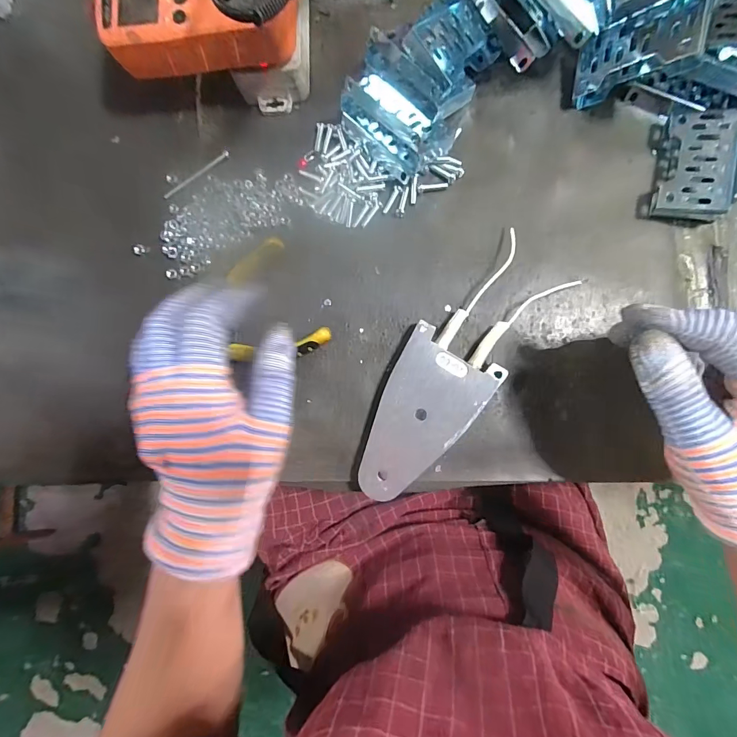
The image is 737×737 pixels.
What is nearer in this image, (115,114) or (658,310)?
(658,310)

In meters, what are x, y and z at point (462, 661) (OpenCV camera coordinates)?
(0.057, 0.177, 0.233)

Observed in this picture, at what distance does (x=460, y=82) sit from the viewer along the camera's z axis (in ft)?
0.943

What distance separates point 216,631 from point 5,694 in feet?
5.017

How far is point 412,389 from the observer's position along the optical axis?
276 millimetres

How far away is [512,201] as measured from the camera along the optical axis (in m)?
0.290

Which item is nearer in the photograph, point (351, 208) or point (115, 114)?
point (351, 208)

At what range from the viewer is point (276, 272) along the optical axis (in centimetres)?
29.3

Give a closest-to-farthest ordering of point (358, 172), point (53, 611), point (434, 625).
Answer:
point (434, 625) → point (358, 172) → point (53, 611)

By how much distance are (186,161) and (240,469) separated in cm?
26.7

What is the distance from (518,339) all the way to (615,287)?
0.083 m

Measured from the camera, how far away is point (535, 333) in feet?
0.928

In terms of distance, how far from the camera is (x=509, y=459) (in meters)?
0.280

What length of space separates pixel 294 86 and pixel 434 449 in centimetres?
29.5

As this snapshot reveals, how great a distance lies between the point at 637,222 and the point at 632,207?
13 millimetres

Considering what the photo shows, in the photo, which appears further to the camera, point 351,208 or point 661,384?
point 351,208

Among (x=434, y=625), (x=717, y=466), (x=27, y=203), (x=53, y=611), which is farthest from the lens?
(x=53, y=611)

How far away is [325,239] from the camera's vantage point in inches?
11.71

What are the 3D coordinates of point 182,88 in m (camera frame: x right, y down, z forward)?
(-0.156, -0.236, 0.322)

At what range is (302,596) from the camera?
15.31 inches

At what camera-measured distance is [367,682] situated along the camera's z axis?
8.56 inches

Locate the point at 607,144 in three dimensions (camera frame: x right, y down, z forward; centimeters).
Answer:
(18.6, -17.4, 28.9)

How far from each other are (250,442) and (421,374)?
12.9cm
